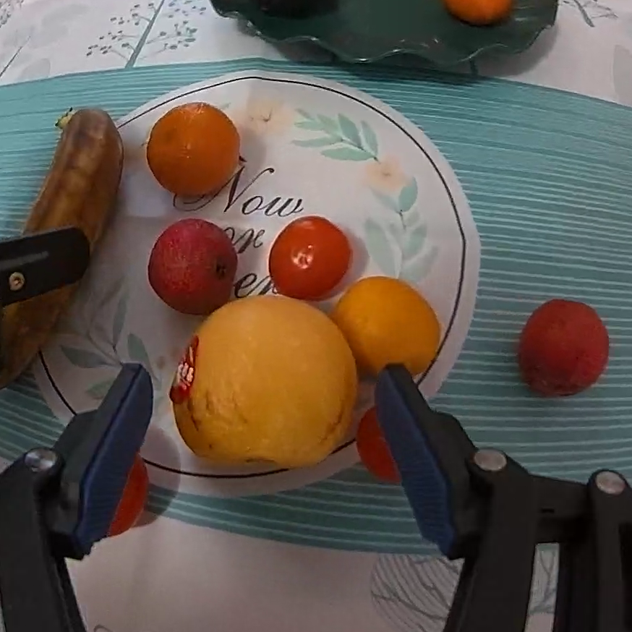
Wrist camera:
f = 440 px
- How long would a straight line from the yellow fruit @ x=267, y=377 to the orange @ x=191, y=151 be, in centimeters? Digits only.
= 9.9
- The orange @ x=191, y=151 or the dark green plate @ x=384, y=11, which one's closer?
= orange
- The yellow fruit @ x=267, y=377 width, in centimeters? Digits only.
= 4.9
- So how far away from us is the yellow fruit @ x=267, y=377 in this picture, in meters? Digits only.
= 0.108
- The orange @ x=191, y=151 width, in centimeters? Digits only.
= 3.9
